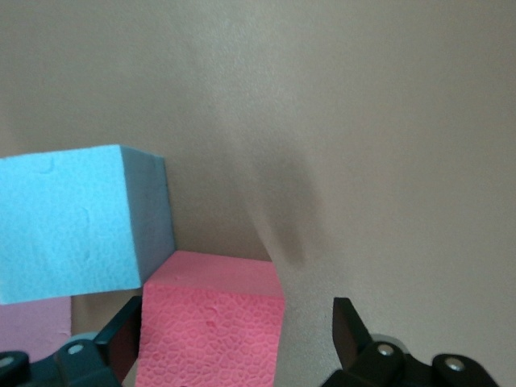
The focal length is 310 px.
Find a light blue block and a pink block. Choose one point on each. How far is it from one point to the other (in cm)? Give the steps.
Light blue block: at (86, 219), depth ≈ 12.7 cm
Pink block: at (214, 308), depth ≈ 13.0 cm
Gap in the image plane ≈ 6.4 cm
Depth gap = 13.0 − 12.7 = 0.3 cm
Total distance = √(gap in the image plane² + depth gap²) = √(6.4² + 0.3²) = 6.4 cm
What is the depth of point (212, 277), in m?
0.147
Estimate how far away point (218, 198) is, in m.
0.188
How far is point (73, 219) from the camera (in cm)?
12.7
